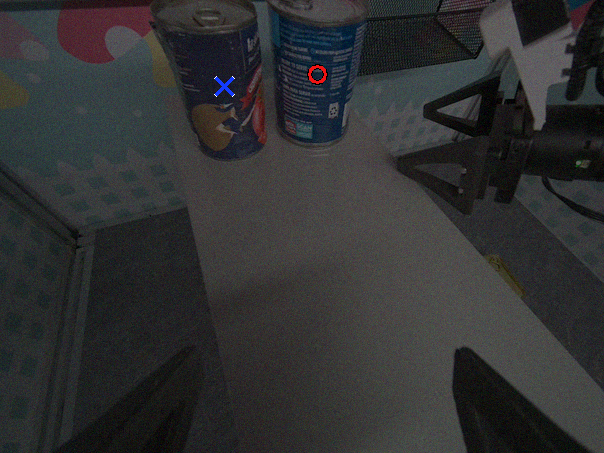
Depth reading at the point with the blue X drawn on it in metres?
The point with the blue X drawn on it appears at a camera distance of 0.198 m.
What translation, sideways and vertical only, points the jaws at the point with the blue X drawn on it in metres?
To aim the arm at the point with the blue X drawn on it, jog it 0.076 m left and 0.085 m up.
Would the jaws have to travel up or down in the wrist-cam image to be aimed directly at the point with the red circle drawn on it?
From the wrist cam's viewpoint, getting the tool on the point with the red circle drawn on it means going up.
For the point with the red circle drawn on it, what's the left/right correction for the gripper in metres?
The TCP must translate sideways to align with the point with the red circle drawn on it, by 0.004 m left.
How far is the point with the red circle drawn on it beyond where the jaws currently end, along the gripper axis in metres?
The gripper's remaining advance to be level with the point with the red circle drawn on it is 0.181 m.
